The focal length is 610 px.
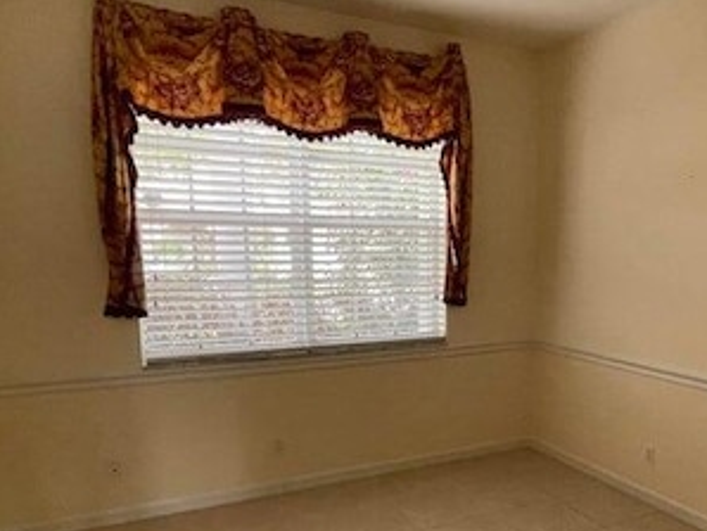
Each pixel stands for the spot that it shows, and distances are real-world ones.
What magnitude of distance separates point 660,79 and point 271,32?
1.90 meters

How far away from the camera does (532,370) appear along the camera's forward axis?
12.8 ft

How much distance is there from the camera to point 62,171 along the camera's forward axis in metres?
3.08

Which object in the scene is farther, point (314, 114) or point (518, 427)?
point (518, 427)

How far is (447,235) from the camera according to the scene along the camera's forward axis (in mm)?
3673

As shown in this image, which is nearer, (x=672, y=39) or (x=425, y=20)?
(x=672, y=39)

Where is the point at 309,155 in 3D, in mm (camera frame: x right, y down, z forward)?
(-181, -553, 3408)

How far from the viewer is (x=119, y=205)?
9.94ft

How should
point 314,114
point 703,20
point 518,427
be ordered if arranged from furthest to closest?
1. point 518,427
2. point 314,114
3. point 703,20

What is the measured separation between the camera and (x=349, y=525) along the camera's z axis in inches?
116

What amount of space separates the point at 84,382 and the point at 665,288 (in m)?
2.83

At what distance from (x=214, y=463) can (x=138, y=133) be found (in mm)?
1645

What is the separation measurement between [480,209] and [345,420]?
1509 mm

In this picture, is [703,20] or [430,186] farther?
[430,186]

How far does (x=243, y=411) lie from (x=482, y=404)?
4.87 ft

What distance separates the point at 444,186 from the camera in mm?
3663

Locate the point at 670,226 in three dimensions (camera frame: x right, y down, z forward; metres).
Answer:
(1.58, -0.19, 2.83)

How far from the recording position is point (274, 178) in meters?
3.35

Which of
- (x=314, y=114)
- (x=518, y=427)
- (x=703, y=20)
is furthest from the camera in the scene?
(x=518, y=427)

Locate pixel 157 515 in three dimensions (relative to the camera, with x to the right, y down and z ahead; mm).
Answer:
(-942, 1275, 3189)

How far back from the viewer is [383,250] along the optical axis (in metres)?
3.57

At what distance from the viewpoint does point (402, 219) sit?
3608 millimetres

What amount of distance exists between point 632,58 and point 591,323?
4.71ft
